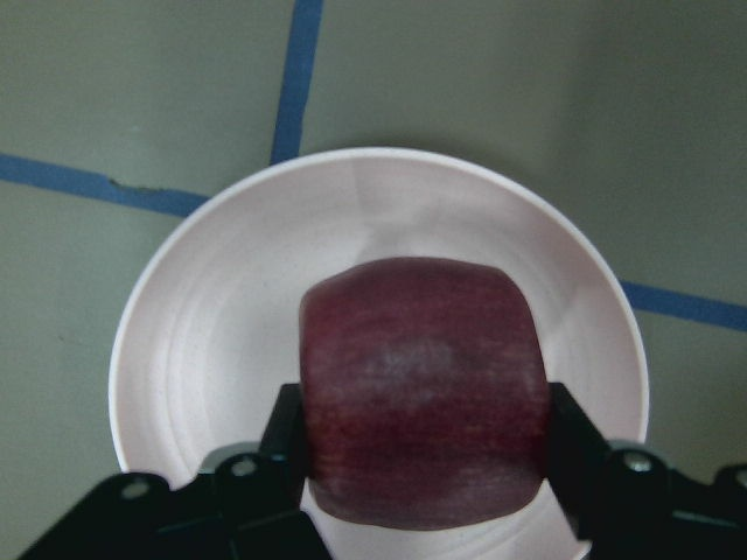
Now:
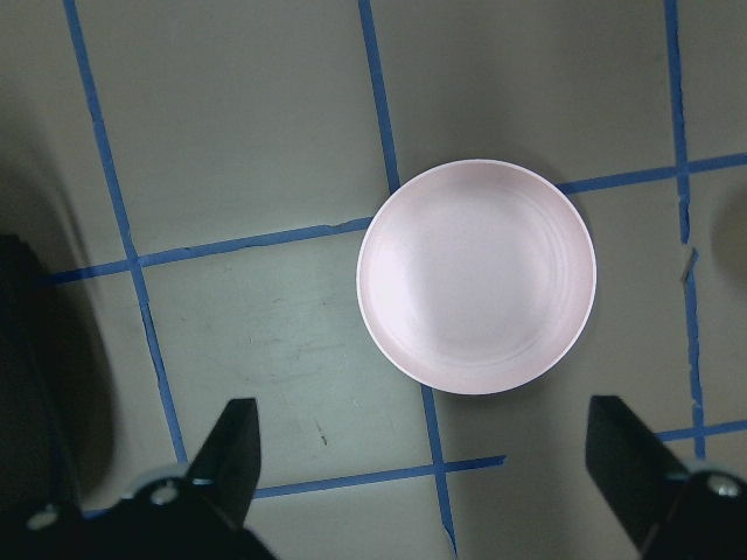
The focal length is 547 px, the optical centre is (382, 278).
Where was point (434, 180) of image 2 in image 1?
[371, 175]
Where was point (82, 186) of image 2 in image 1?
out of view
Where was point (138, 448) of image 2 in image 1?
out of view
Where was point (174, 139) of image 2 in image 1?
out of view
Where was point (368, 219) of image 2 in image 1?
[203, 201]
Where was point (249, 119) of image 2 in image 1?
out of view
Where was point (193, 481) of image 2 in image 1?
on the gripper
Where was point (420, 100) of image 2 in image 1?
out of view
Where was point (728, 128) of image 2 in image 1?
out of view
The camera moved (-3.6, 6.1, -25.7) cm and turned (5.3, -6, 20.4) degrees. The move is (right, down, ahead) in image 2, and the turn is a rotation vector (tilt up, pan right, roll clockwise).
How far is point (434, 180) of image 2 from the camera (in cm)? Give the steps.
In image 1: (371, 175)
Lens distortion: small
Corrected for the turn = (371, 175) rotated by (-5.3, 6, -20.4) degrees = (401, 226)
Parallax in y = 226 − 180 = 46 px
Pixels from centre = 226 − 278 = -52 px
Depth = (focal length × move down − pixels from centre × move ahead) / parallax = (547 × 6.1 − (-52) × (-25.7)) / 46 = (3336.7 − 1336.4) / 46 = 2000.3 / 46 = 43.5 cm
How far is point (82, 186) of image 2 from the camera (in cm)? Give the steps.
In image 1: out of view, so can't triangulate
Depth ≈ 46.9 cm
